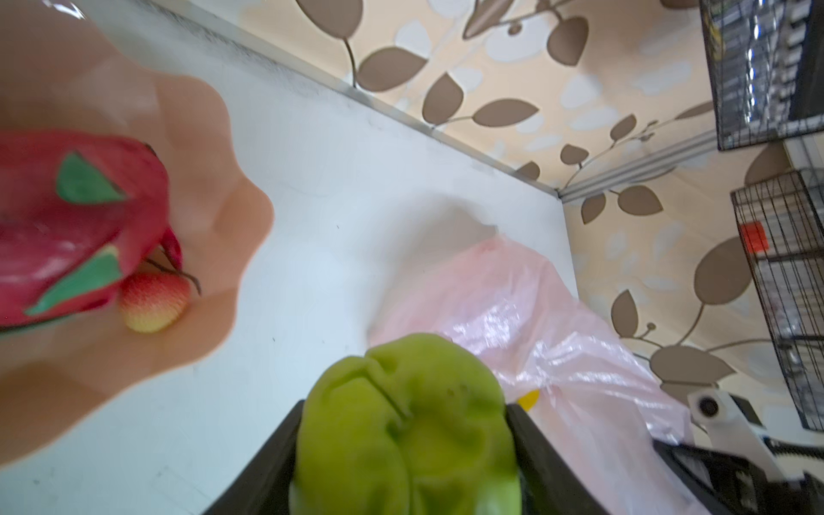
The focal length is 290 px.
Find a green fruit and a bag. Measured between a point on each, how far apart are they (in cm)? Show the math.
Green fruit: at (406, 428), depth ≈ 7.2 cm
Bag: at (557, 339), depth ≈ 30.4 cm
Gap in the image plane ≈ 16.2 cm
Depth gap = 30.4 - 7.2 = 23.2 cm
Total distance = √(gap in the image plane² + depth gap²) = √(16.2² + 23.2²) = 28.3 cm
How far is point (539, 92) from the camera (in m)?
0.469
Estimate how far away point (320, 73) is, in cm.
39.2
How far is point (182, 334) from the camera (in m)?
0.195
